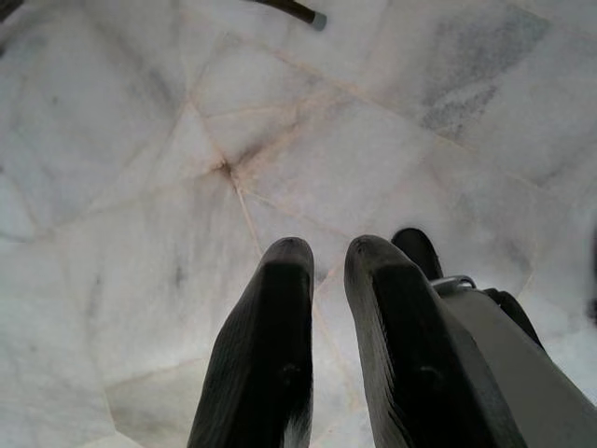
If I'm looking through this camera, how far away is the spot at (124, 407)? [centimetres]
74.1 cm.

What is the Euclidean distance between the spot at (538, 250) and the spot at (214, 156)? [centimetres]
59.7 cm.

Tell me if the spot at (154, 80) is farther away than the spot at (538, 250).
Yes.

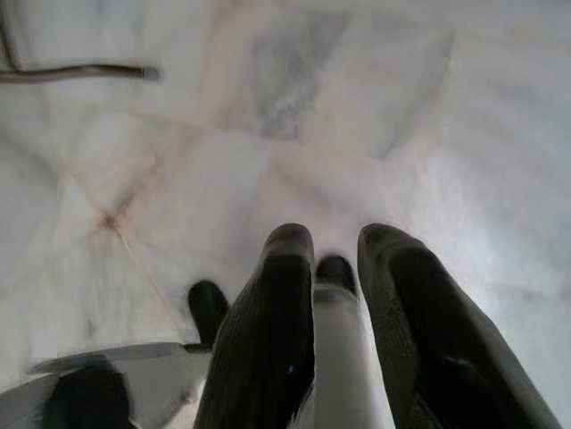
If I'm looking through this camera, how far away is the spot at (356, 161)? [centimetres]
63.0 cm.

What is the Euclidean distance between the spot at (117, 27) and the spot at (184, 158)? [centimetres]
39.6 cm.

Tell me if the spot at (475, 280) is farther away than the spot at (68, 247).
No.

